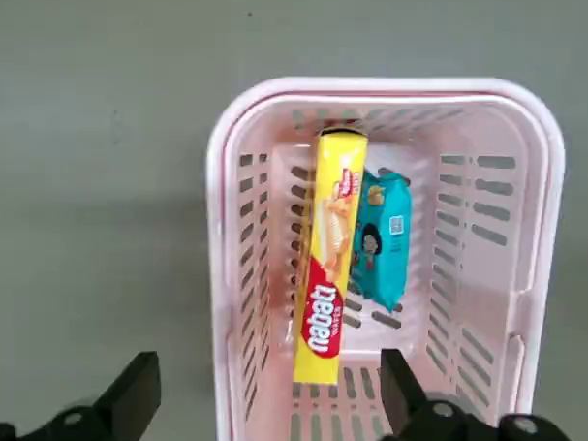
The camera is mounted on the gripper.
Can you tell how far point x=55, y=150 is from the camera (metres)?
Answer:
0.362 m
Can you tell how far point x=309, y=156 is from the camera (metres)?
Answer:
0.357 m
Can you tell how far point x=584, y=94 is from the camera (metres)?
Answer:
0.339 m
